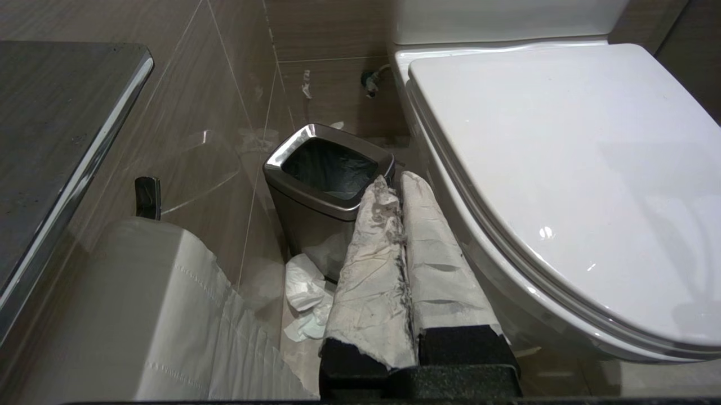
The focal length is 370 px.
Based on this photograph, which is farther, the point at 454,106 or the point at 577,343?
the point at 454,106

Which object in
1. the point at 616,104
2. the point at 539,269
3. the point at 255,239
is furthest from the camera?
the point at 255,239

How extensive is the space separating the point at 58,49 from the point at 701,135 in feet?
2.123

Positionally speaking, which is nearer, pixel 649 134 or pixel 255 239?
pixel 649 134

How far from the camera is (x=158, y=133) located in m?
0.376

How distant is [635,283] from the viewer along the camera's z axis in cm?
35.9

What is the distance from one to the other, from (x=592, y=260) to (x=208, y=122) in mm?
501

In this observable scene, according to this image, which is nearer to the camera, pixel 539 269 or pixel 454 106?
pixel 539 269

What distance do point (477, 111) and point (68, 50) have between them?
468 millimetres

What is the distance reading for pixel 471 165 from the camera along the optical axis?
45.8 cm

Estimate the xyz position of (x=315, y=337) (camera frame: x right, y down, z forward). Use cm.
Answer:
(-9.7, 27.3, 76.2)

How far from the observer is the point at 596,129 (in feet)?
1.581

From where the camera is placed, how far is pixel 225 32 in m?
0.614

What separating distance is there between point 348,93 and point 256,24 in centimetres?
34.1

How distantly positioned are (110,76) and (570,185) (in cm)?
44.8

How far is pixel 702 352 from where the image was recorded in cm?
34.3

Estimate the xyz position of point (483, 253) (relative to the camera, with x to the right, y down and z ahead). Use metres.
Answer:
(0.144, 0.055, 0.433)

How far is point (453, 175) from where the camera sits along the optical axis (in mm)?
487

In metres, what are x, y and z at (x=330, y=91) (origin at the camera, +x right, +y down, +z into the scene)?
(-0.092, -0.343, 1.088)

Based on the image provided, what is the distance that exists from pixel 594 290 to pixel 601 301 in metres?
0.011

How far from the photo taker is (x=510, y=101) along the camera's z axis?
20.66 inches

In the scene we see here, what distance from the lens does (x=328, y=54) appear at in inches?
39.29

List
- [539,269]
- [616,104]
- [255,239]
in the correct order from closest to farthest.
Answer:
1. [539,269]
2. [616,104]
3. [255,239]
